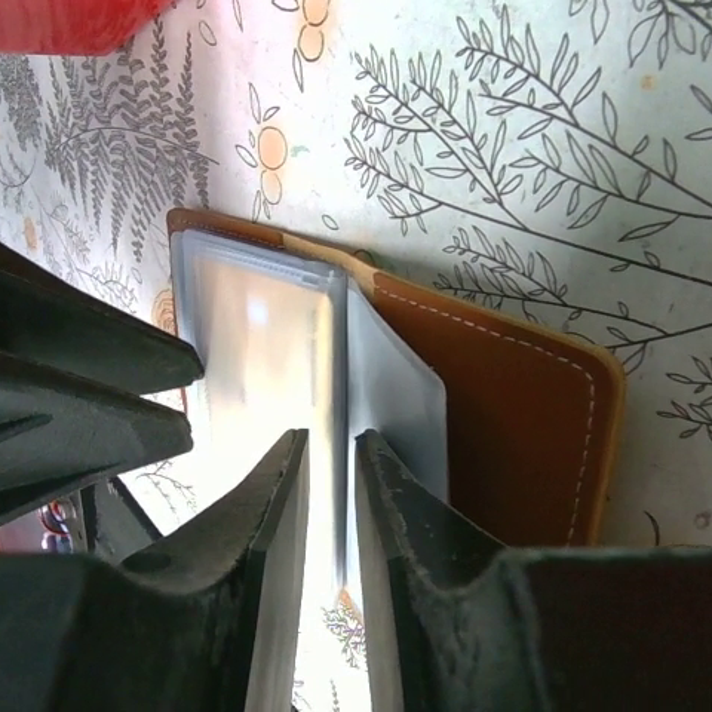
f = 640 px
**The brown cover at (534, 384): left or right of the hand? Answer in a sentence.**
In this image, the brown cover at (534, 384) sits on the gripper's right.

